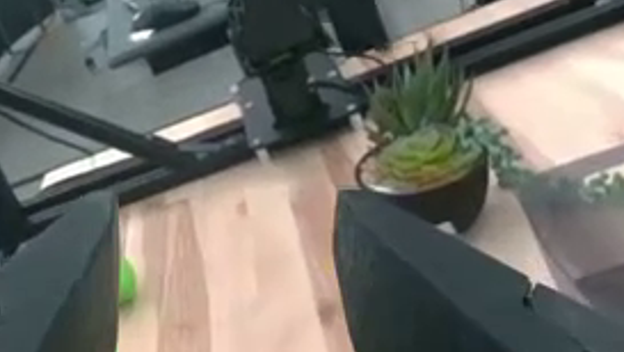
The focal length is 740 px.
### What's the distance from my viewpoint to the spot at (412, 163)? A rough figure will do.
58cm.

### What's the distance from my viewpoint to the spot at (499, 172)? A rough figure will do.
62cm.

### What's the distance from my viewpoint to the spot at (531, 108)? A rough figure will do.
75cm.

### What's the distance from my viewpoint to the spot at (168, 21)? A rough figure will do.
117cm.

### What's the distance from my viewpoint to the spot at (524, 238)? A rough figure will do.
59cm.

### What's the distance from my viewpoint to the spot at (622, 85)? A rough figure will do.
73cm.

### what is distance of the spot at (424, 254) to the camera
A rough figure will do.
9cm.

